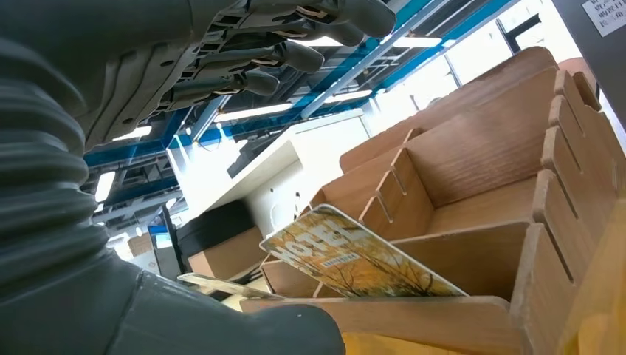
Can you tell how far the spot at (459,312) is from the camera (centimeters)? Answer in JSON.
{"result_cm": 8.3}
